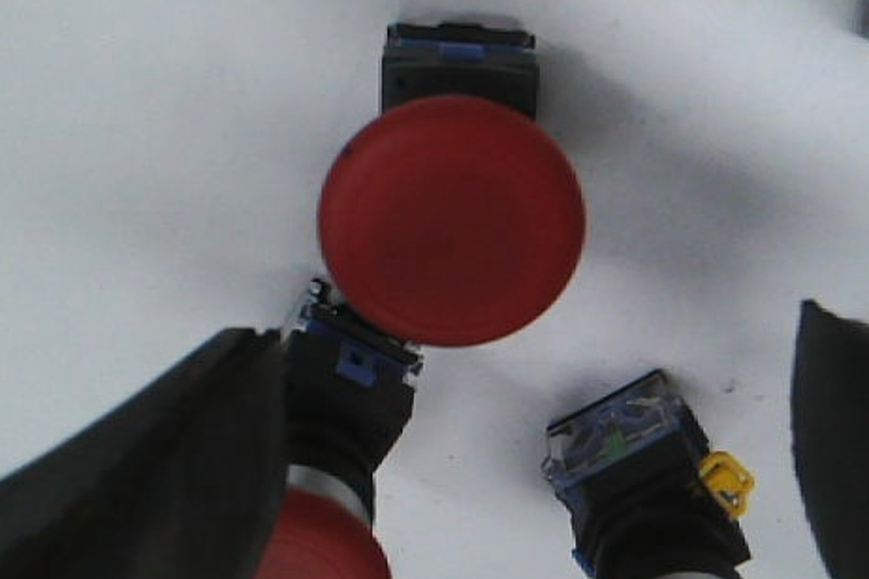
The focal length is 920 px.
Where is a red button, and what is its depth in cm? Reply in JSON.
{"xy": [450, 209], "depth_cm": 13.2}
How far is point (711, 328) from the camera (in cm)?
22.7
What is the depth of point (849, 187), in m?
0.217
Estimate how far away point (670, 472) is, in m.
0.198
